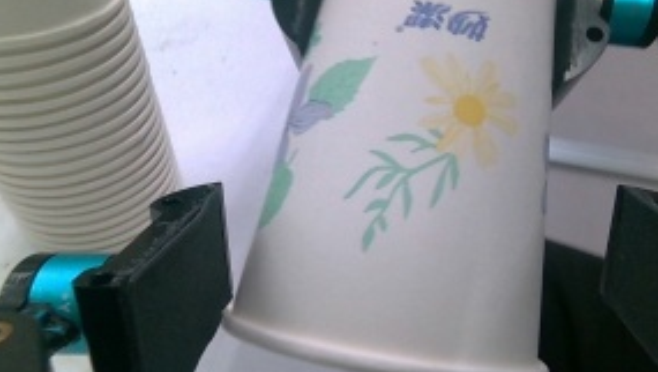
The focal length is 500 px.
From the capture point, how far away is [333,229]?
88 millimetres

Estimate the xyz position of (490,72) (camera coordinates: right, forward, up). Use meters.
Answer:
(0.031, 0.093, 0.021)

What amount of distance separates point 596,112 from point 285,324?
139.4 centimetres

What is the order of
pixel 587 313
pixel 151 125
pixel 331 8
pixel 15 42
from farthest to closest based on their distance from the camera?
1. pixel 587 313
2. pixel 151 125
3. pixel 15 42
4. pixel 331 8

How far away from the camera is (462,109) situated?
0.297 ft

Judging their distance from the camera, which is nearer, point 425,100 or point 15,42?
point 425,100

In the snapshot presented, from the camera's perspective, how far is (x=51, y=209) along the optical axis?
20.6cm

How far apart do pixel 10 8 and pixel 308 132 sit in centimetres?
11.6

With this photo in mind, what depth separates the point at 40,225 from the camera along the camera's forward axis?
21.5 cm

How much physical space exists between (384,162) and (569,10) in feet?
0.184

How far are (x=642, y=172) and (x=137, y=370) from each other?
1271 millimetres

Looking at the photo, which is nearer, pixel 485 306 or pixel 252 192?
pixel 485 306

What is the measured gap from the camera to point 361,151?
9.0cm

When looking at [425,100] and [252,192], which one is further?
[252,192]

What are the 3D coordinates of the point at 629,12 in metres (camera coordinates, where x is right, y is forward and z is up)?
(0.065, 0.105, 0.038)

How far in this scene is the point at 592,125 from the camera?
48.16 inches

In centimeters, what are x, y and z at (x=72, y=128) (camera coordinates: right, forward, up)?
(-9.0, 18.6, 2.0)

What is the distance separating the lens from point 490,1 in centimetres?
9.6

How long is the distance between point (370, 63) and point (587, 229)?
107.4 centimetres

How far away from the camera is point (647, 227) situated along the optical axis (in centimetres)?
8.5

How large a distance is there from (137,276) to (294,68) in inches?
11.15

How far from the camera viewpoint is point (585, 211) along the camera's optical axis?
3.436 ft

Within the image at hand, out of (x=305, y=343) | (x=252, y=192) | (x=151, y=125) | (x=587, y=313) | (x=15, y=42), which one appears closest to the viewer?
(x=305, y=343)
